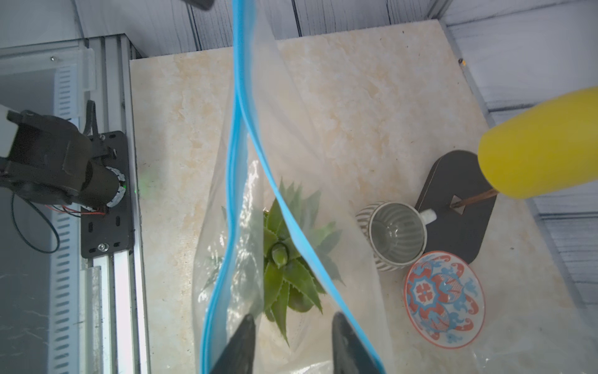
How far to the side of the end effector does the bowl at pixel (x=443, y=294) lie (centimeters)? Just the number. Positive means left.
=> -23.2
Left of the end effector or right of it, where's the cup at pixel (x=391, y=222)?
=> right
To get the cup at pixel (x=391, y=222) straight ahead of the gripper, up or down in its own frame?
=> down
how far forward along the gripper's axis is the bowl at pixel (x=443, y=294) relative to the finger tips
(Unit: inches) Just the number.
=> 6.8
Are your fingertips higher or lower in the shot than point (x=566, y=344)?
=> higher
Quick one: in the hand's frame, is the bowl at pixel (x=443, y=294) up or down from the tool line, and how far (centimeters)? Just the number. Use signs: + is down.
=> 18.4
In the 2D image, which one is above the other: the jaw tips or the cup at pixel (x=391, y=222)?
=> the cup at pixel (x=391, y=222)
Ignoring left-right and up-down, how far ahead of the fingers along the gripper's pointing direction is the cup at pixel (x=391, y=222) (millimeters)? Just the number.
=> 223
